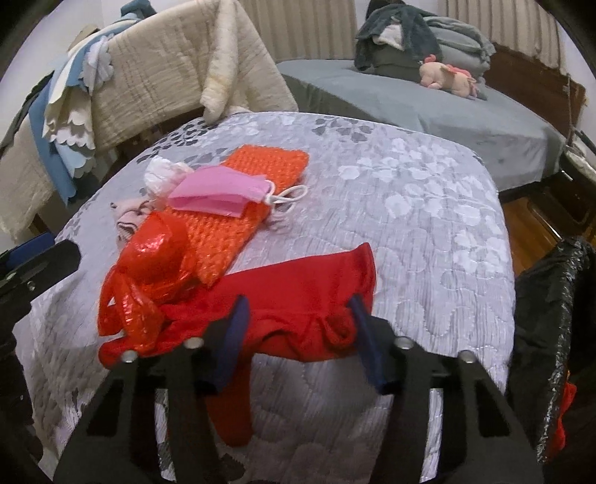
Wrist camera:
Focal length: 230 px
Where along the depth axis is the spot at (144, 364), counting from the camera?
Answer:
~6.4 cm
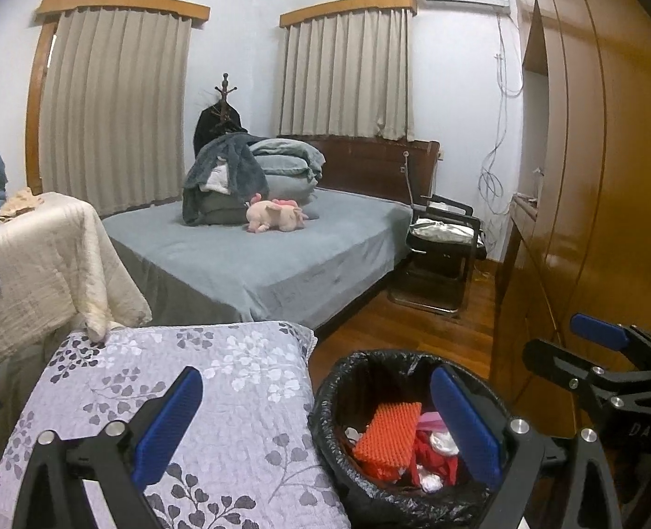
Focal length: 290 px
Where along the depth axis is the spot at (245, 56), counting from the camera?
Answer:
~262.9 cm
